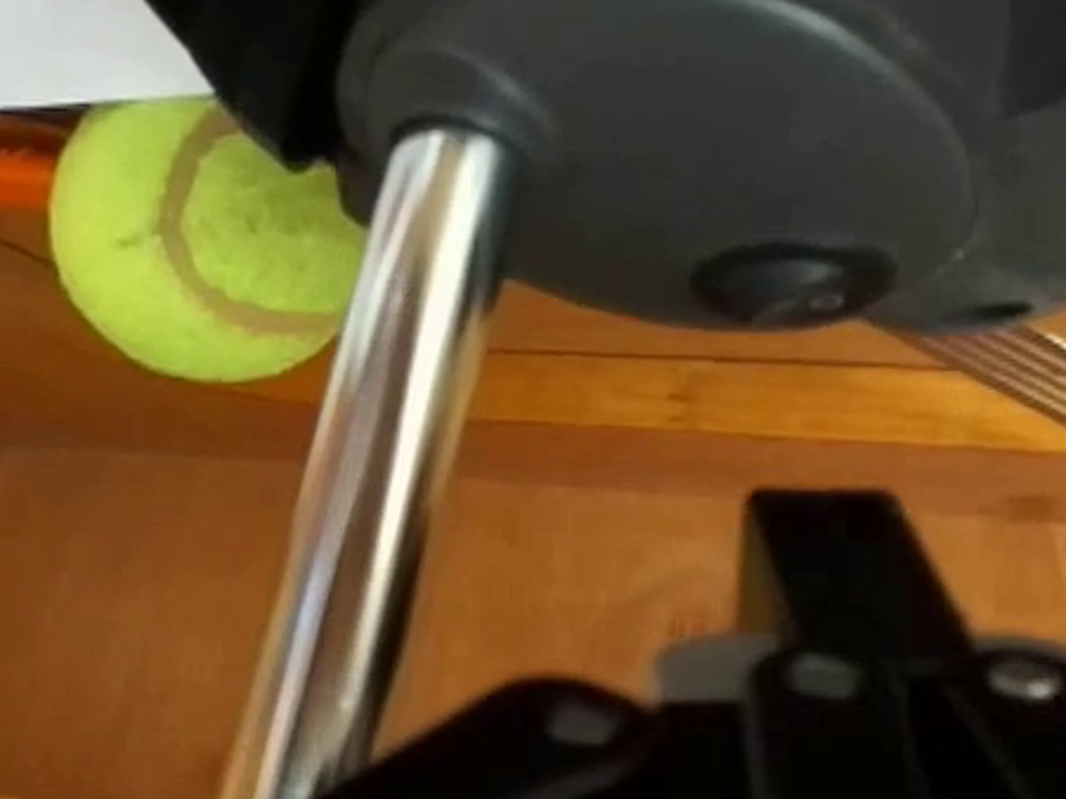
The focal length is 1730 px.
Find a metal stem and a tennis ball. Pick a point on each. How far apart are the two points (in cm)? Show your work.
Metal stem: pixel (440, 218), depth ≈ 17.2 cm
Tennis ball: pixel (209, 242), depth ≈ 31.0 cm
Difference in the image plane ≈ 4.8 cm
Depth difference = 31.0 - 17.2 = 13.8 cm
Straight-line distance = √(difference in the image plane² + depth difference²) = √(4.8² + 13.8²) = 14.6 cm
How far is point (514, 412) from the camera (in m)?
0.43
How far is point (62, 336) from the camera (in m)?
0.46
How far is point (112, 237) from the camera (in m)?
0.31
